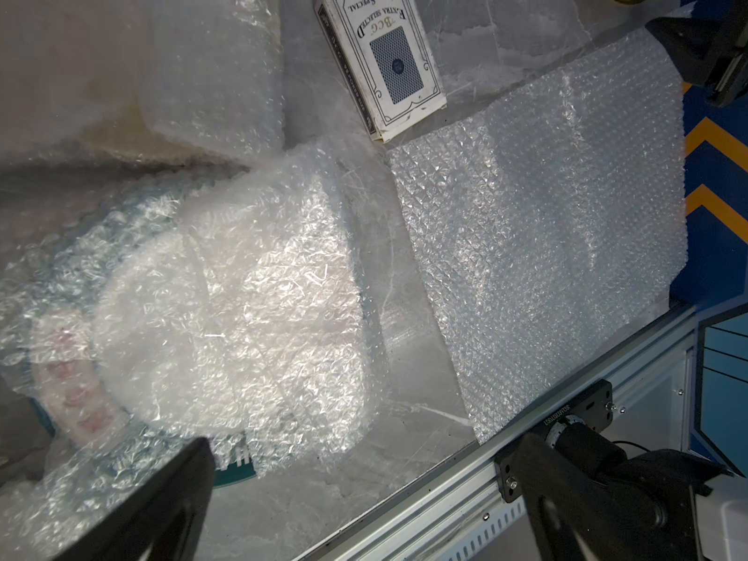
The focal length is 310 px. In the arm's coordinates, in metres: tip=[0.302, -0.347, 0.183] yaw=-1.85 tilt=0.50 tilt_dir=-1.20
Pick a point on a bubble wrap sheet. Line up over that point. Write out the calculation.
Bubble wrap sheet: pixel (542, 191)
Spot straight below the gripper: (293, 324)
Gap right in the image: about 0.253 m
Gap up in the image: about 0.088 m
Image right, in the arm's axes = (cos(yaw), sin(yaw)) = (cos(-1.85), sin(-1.85)) = (-0.276, -0.961)
Image up, in the arm's axes = (-sin(yaw), cos(yaw)) = (0.961, -0.276)
Move = gap right * image right + gap up * image up = 0.253 * (-0.276, -0.961) + 0.088 * (0.961, -0.276) = (0.015, -0.267) m
Goal = tip + move = (0.302, -0.347) + (0.015, -0.267) = (0.317, -0.614) m
Distance to move = sqrt(0.015^2 + (-0.267)^2) = 0.267 m
Lined up before moving (within 0.02 m)? 0.267 >= 0.02, so no
